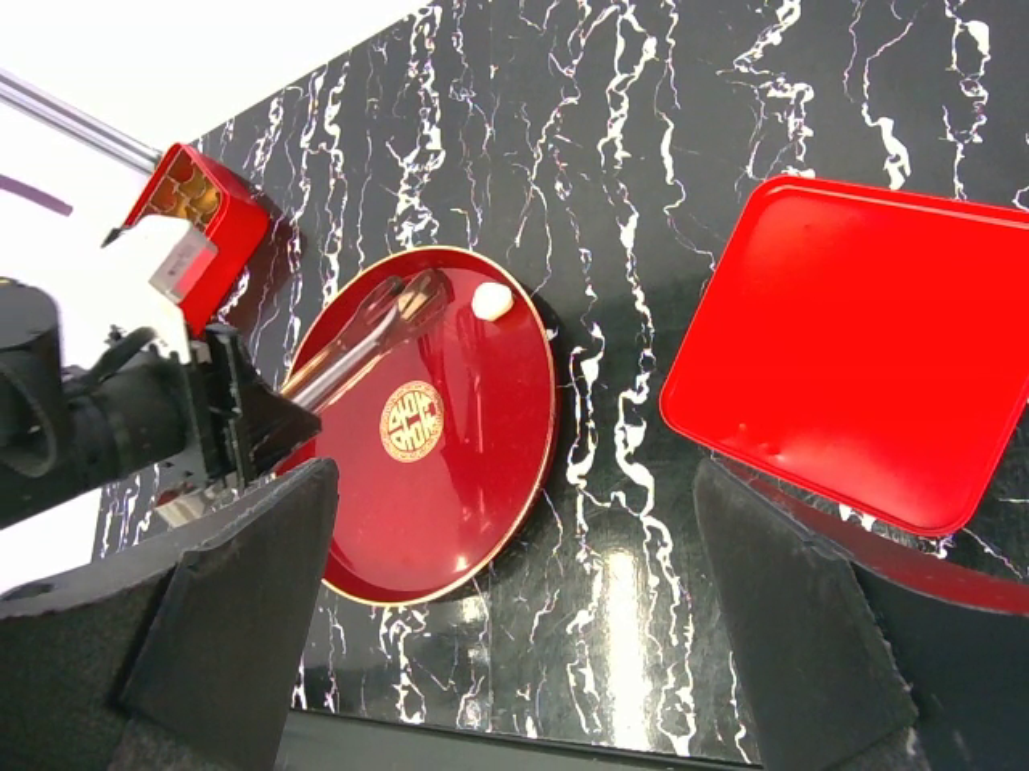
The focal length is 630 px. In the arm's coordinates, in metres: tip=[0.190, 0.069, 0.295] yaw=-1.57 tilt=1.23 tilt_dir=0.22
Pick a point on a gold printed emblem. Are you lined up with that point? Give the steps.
Gold printed emblem: at (412, 413)
Where the gripper would land if lowered straight down: (761, 541)
Gap right in the image ≈ -0.274 m
Gap up in the image ≈ 0.119 m
Image right, in the arm's axes = (cos(yaw), sin(yaw)) = (cos(-1.57), sin(-1.57)) = (0.001, -1.000)
Image up, in the arm's axes = (-sin(yaw), cos(yaw)) = (1.000, 0.001)
Move = gap right × image right + gap up × image up = -0.274 × (0.001, -1.000) + 0.119 × (1.000, 0.001) = (0.119, 0.274) m
New position = tip + move = (0.190, 0.069) + (0.119, 0.274) = (0.309, 0.343) m
Length of the move = √(0.119² + 0.274²) = 0.299 m
Lined up (within 0.02 m)? 0.299 ≥ 0.02, so no
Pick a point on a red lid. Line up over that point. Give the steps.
Red lid: at (852, 362)
Where the gripper would land if lowered straight down: (761, 541)
Gap right in the image ≈ 0.064 m
Gap up in the image ≈ 0.103 m
Image right, in the arm's axes = (cos(yaw), sin(yaw)) = (cos(-1.57), sin(-1.57)) = (0.001, -1.000)
Image up, in the arm's axes = (-sin(yaw), cos(yaw)) = (1.000, 0.001)
Move = gap right × image right + gap up × image up = 0.064 × (0.001, -1.000) + 0.103 × (1.000, 0.001) = (0.103, -0.064) m
New position = tip + move = (0.190, 0.069) + (0.103, -0.064) = (0.293, 0.005) m
Length of the move = √(0.103² + (-0.064)²) = 0.121 m
Lined up to begin with (within 0.02 m)? 0.121 ≥ 0.02, so no
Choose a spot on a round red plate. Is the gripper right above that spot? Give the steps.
Round red plate: at (434, 497)
Where the gripper would land if lowered straight down: (761, 541)
Gap right in the image ≈ -0.248 m
Gap up in the image ≈ 0.045 m
Image right, in the arm's axes = (cos(yaw), sin(yaw)) = (cos(-1.57), sin(-1.57)) = (0.001, -1.000)
Image up, in the arm's axes = (-sin(yaw), cos(yaw)) = (1.000, 0.001)
Move = gap right × image right + gap up × image up = -0.248 × (0.001, -1.000) + 0.045 × (1.000, 0.001) = (0.045, 0.248) m
New position = tip + move = (0.190, 0.069) + (0.045, 0.248) = (0.235, 0.317) m
Length of the move = √(0.045² + 0.248²) = 0.252 m
Lined up (within 0.02 m)? 0.252 ≥ 0.02, so no
